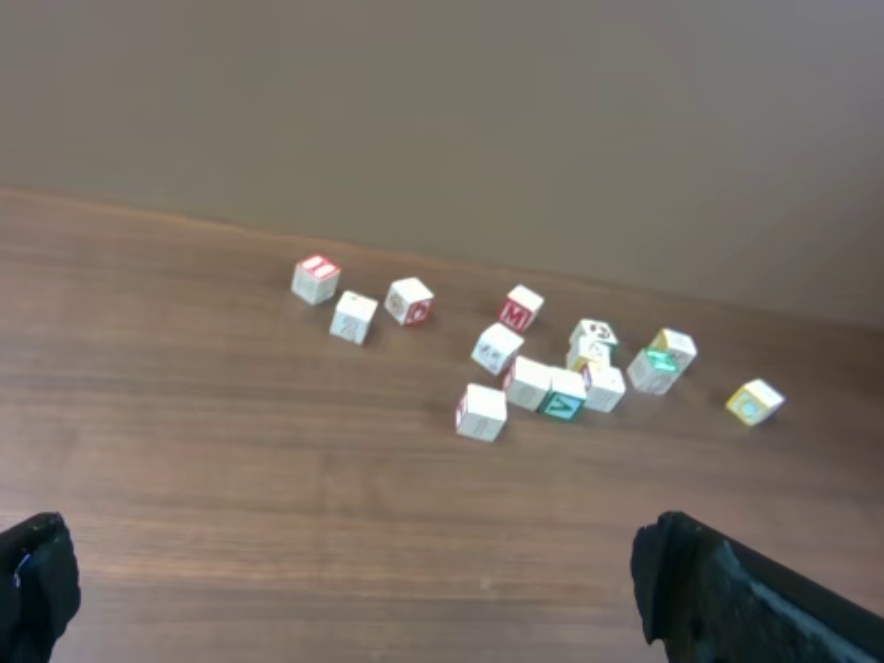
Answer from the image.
Q: Relative to the yellow-printed cube at pixel (754, 404), tell me if the pale wooden cube at pixel (479, 424) is right or left in the image.
A: Left
Q: Is the pale wooden cube at pixel (479, 424) wider than a width of 8 cm?
A: No
